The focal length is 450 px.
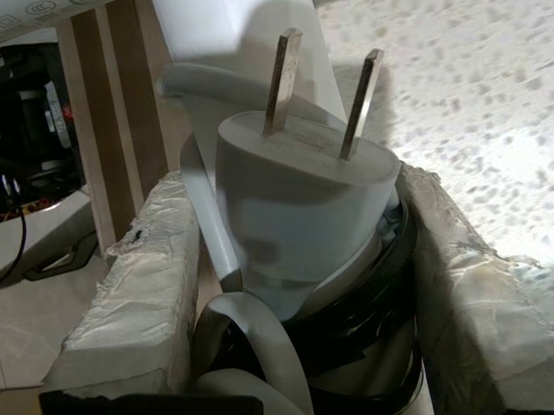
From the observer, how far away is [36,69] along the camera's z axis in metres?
0.814

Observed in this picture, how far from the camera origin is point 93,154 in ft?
1.972

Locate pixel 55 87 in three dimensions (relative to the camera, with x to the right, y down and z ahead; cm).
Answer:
(-38.9, -21.1, 78.2)

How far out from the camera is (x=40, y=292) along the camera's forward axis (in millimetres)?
1081

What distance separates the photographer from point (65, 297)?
42.59 inches

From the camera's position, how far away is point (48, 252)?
2.721 feet

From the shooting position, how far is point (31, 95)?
32.91 inches

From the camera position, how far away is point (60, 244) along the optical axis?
811 millimetres

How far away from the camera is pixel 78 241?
808mm

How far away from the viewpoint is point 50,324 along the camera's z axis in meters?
1.090
